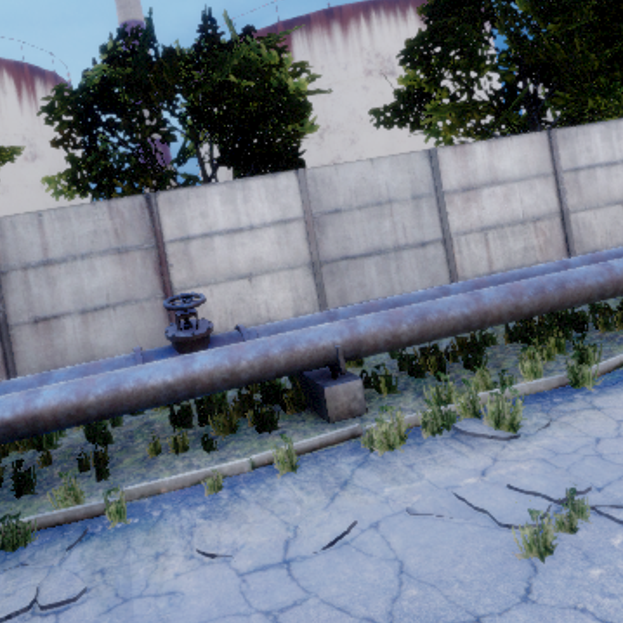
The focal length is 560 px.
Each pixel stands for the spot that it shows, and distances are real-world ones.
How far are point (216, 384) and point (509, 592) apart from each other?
13.2 ft

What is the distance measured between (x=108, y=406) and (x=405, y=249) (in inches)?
271

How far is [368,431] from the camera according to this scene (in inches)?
280

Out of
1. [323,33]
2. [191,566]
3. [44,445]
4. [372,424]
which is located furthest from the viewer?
[323,33]

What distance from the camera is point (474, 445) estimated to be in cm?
692

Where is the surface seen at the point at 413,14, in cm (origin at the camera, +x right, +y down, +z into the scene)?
(1456, -4272, 7742)

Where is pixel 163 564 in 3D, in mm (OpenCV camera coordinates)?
(-1374, 2259, 5270)

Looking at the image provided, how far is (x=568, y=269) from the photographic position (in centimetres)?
956

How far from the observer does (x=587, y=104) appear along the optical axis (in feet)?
51.2

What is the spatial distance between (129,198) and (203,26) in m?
6.02

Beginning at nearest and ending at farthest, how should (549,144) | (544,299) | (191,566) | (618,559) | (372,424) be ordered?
(618,559), (191,566), (372,424), (544,299), (549,144)

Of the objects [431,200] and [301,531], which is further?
[431,200]

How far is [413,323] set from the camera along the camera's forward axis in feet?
27.3

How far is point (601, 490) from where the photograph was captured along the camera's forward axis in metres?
5.75

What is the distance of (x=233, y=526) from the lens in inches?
222

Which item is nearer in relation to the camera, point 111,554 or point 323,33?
point 111,554

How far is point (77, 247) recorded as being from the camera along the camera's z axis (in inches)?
366

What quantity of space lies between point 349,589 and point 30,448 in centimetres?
596

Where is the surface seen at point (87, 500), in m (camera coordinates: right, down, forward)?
(-2.68, 2.21, 6.64)

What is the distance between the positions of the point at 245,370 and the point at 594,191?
31.5 ft

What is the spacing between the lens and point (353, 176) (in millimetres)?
11005

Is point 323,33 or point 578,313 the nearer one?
point 578,313

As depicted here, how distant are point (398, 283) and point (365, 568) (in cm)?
727
